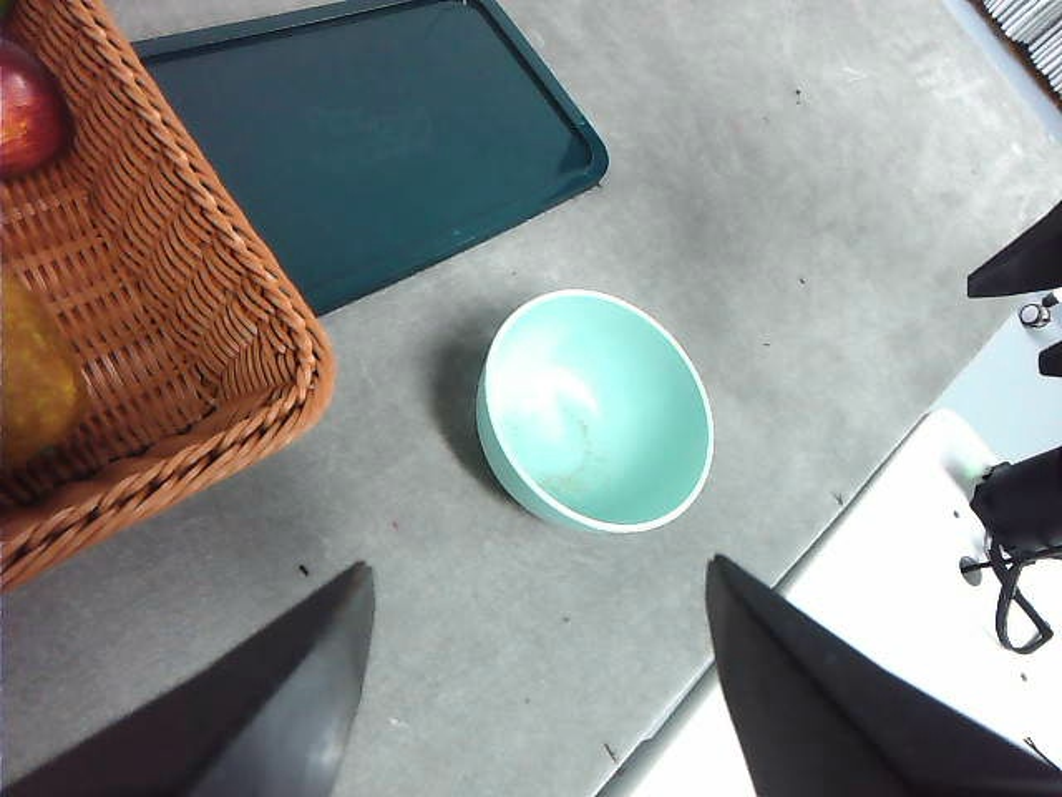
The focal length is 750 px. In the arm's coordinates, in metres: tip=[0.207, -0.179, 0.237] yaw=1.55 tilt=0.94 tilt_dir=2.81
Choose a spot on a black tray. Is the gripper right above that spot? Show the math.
Black tray: pixel (364, 140)
Spot straight below the gripper: (337, 729)
Error right in the picture ≈ -0.028 m (as if seen from straight overhead; perspective puts the point's pixel right of the landing spot)
Error up in the picture ≈ 0.291 m
Picture right, in the arm's axes = (cos(yaw), sin(yaw)) = (cos(1.55), sin(1.55)) = (0.021, 1.000)
Picture up, in the arm's axes = (-sin(yaw), cos(yaw)) = (-1.000, 0.021)
Move = error right × picture right + error up × picture up = -0.028 × (0.021, 1.000) + 0.291 × (-1.000, 0.021) = (-0.292, -0.022) m
Target = tip + move = (0.207, -0.179) + (-0.292, -0.022) = (-0.085, -0.201) m
Length of the move = √((-0.292)² + (-0.022)²) = 0.293 m
Lined up (within 0.02 m)? 0.293 ≥ 0.02, so no
